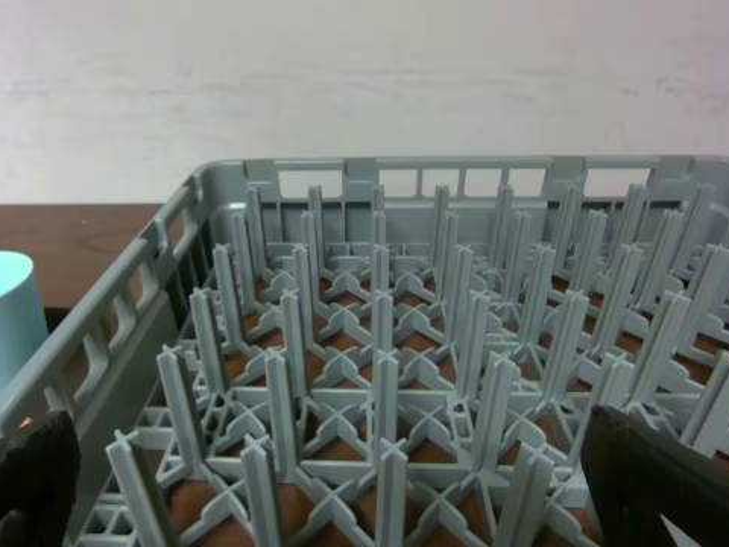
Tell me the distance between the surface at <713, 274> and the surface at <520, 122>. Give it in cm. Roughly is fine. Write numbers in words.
twenty-eight centimetres
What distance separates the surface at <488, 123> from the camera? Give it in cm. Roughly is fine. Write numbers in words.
fifty-six centimetres
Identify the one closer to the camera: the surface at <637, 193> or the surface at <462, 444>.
the surface at <462, 444>
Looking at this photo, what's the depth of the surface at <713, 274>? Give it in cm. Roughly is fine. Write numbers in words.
thirty-six centimetres
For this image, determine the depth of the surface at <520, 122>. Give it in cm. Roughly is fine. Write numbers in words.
fifty-six centimetres
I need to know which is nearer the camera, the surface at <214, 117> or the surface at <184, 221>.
the surface at <184, 221>
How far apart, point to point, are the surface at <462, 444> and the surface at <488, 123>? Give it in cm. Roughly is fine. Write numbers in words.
thirty-nine centimetres
